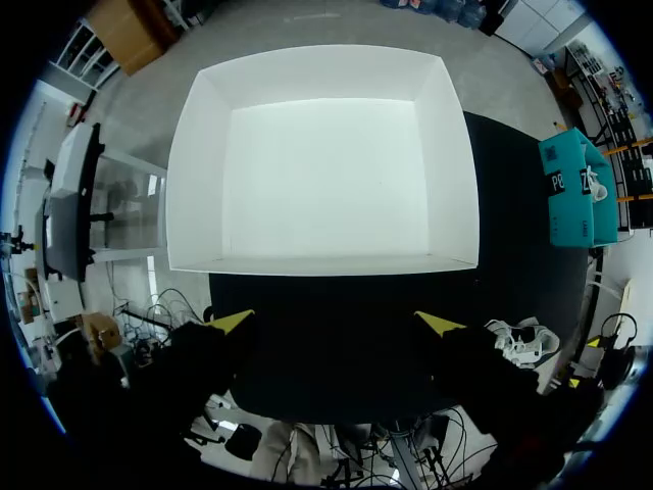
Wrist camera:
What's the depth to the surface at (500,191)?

34.5 cm

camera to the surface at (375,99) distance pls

34.3 cm

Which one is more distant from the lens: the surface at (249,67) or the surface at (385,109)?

the surface at (385,109)

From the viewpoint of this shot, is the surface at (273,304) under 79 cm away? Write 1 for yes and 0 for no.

1

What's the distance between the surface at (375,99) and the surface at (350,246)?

28.6 cm

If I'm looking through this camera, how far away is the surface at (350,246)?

35.1 cm

